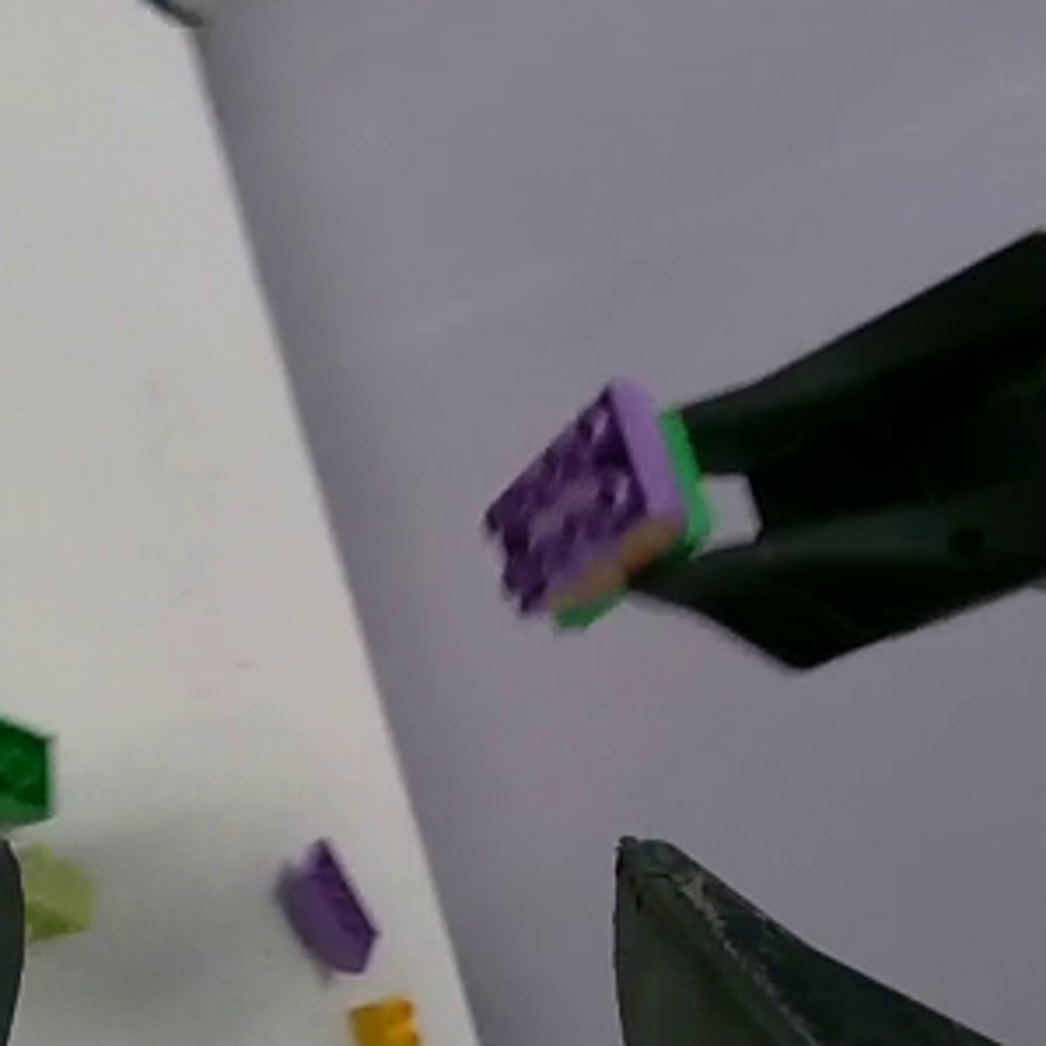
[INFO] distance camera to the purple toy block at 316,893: 65.9 cm
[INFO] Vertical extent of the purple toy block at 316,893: 2.5 cm
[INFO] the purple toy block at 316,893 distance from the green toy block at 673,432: 38.7 cm
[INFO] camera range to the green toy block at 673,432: 31.6 cm
